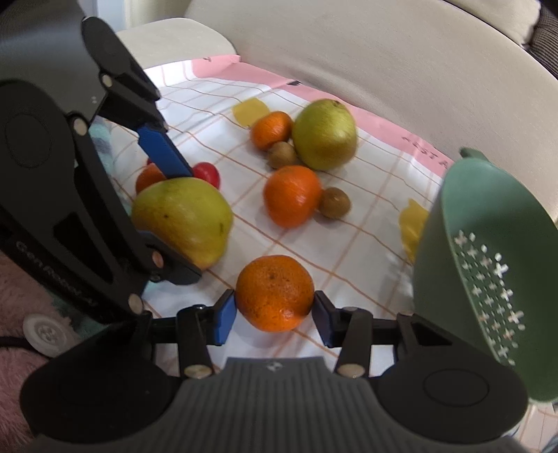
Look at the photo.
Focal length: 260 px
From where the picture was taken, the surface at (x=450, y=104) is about 12.3 in away.
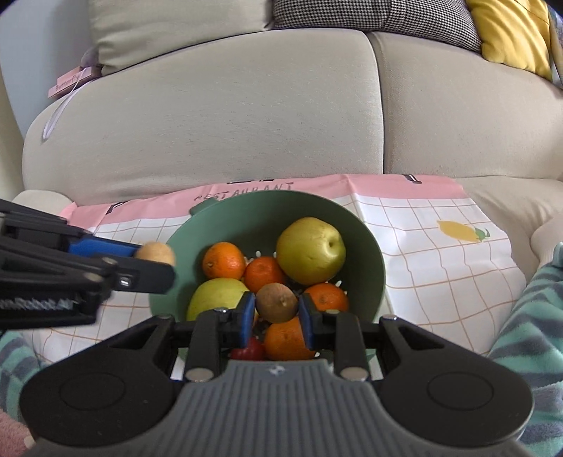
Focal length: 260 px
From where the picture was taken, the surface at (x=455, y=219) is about 12.9 in away.
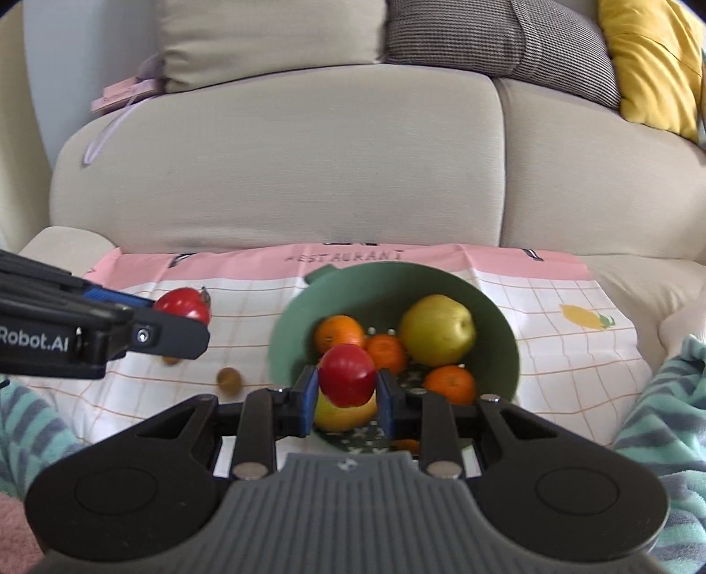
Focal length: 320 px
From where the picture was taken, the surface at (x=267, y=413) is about 3.3 in away.
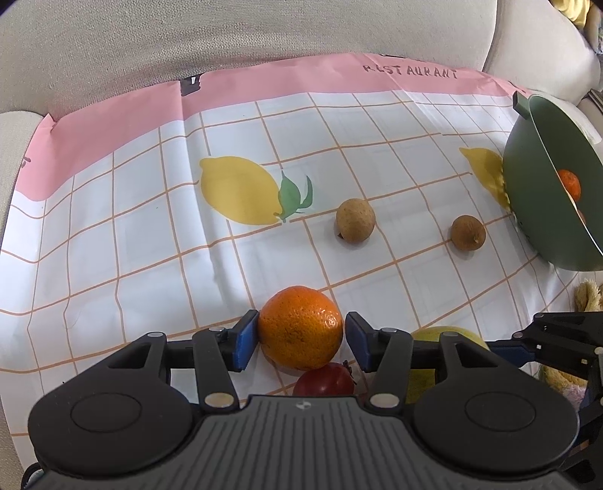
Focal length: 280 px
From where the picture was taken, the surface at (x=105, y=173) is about 7.3 in away.
